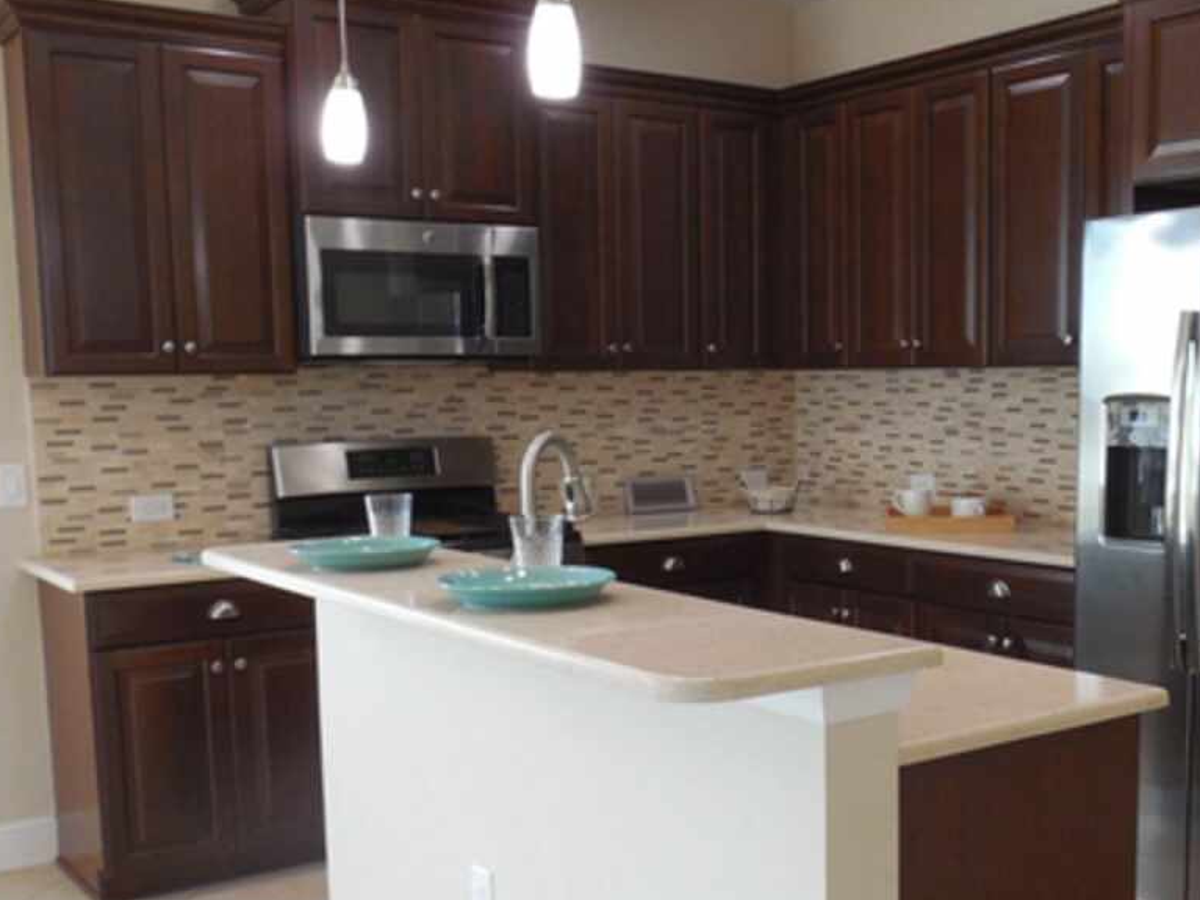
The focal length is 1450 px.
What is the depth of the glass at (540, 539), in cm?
269.6
